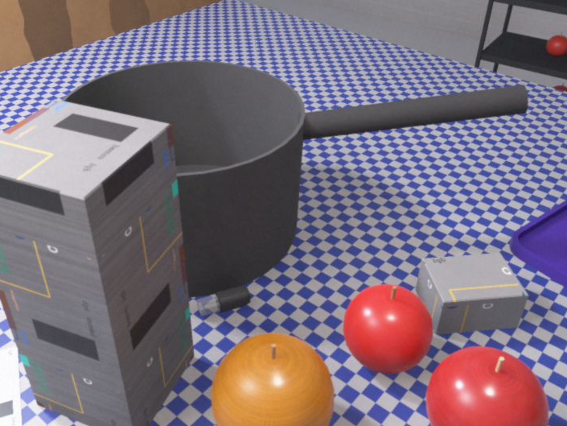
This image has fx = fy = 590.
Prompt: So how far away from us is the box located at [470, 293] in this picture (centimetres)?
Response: 42.6 cm

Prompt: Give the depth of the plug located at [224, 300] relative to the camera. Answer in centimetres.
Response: 44.5 cm

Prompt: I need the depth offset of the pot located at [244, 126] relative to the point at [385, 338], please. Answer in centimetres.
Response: 19.9 cm

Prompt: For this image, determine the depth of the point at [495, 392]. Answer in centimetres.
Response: 32.6 cm

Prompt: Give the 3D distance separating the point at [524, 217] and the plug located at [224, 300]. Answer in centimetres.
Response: 30.0 cm

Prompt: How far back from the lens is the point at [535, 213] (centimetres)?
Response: 56.5 cm

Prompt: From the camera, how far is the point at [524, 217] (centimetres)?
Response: 56.0 cm

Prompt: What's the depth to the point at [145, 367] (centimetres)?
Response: 34.8 cm

